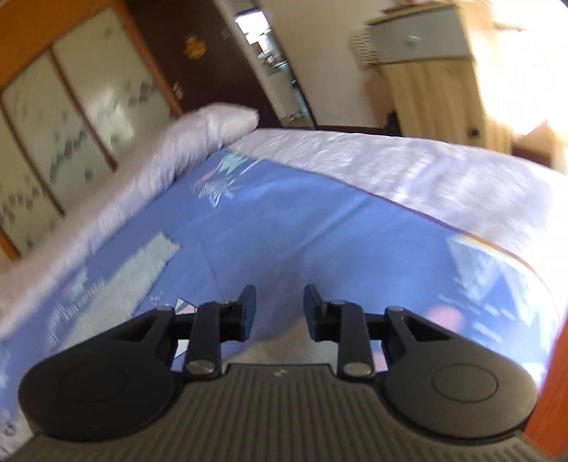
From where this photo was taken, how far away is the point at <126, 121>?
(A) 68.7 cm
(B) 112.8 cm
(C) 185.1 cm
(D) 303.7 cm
C

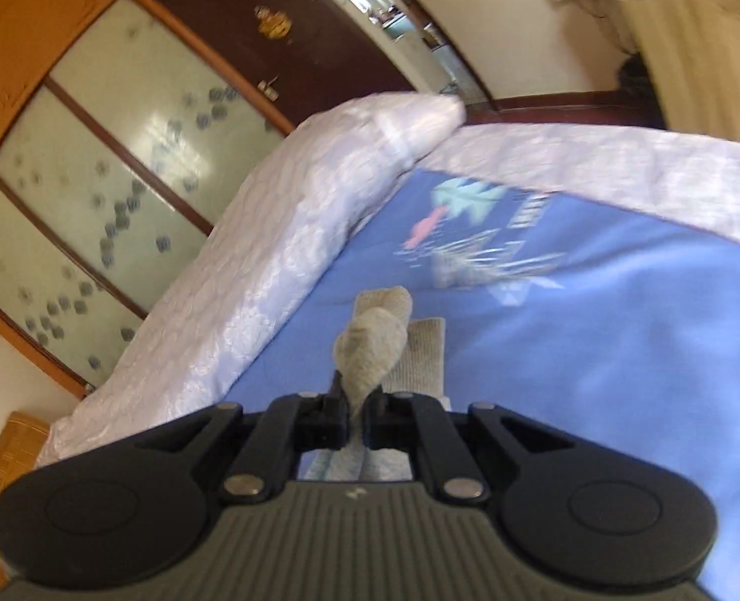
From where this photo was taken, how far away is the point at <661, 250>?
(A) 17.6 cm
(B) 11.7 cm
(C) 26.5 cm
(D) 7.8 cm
C

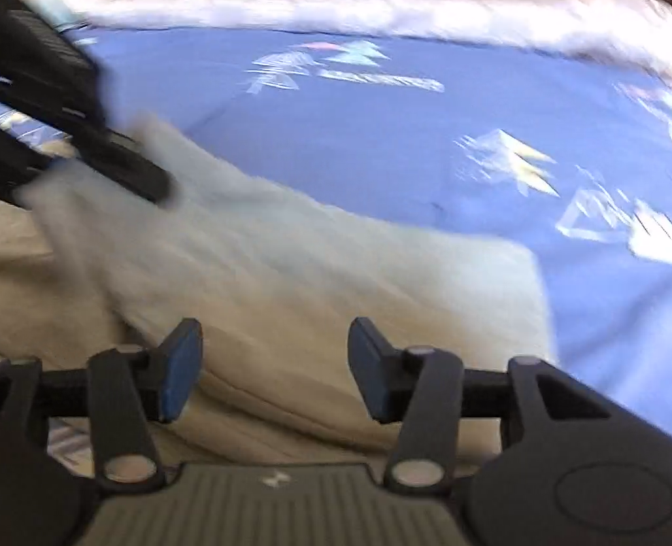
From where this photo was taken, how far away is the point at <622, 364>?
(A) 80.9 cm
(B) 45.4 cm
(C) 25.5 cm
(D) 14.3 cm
C

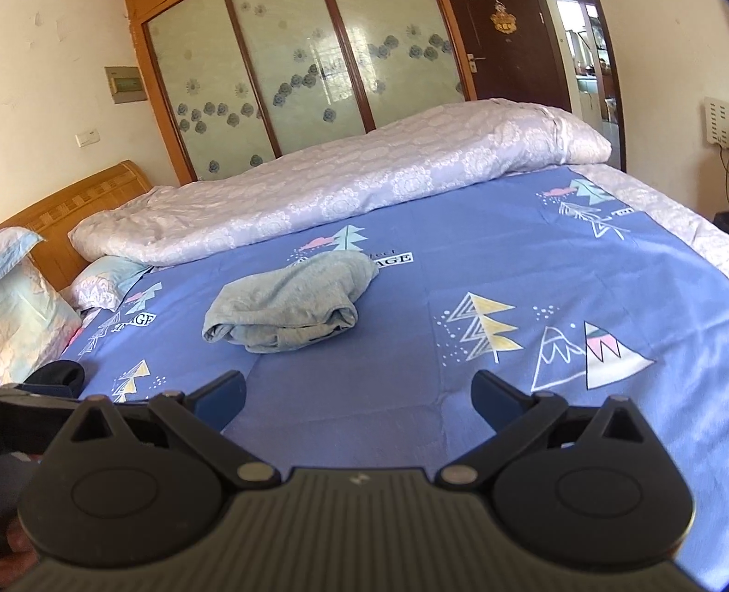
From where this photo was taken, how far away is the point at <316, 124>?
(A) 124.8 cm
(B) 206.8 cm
B

